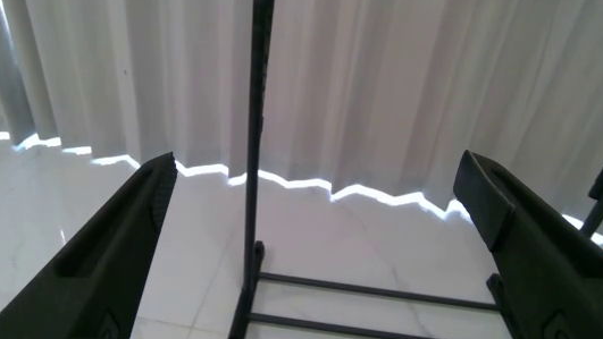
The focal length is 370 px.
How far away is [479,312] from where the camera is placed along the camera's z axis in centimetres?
102.3

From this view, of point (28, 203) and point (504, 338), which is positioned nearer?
point (504, 338)

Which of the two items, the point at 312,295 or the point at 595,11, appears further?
the point at 595,11

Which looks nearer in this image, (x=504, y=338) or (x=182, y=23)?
(x=504, y=338)

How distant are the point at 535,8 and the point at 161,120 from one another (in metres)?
1.330

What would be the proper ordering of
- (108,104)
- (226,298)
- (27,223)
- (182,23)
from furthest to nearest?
(108,104)
(182,23)
(27,223)
(226,298)

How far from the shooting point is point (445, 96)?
1.300m

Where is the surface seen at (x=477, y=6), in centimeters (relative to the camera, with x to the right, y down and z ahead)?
(54.2, -50.4, 116.1)

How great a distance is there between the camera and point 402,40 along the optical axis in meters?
1.232

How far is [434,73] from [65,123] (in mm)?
1428

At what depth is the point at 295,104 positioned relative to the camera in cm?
135.4

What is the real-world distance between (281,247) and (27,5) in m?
1.237

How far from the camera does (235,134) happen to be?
141.9 cm

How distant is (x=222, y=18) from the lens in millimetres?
1248

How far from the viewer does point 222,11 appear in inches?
48.78

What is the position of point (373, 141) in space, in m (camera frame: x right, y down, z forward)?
(0.268, -0.105, 1.403)

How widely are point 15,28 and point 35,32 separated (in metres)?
0.084

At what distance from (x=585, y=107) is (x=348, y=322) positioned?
1066 millimetres

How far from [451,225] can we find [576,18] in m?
0.751

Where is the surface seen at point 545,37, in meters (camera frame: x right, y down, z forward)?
(0.758, -0.409, 1.175)

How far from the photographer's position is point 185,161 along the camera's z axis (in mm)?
1473

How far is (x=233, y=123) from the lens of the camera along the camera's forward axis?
55.07 inches

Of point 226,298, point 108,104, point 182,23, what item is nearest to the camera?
point 226,298
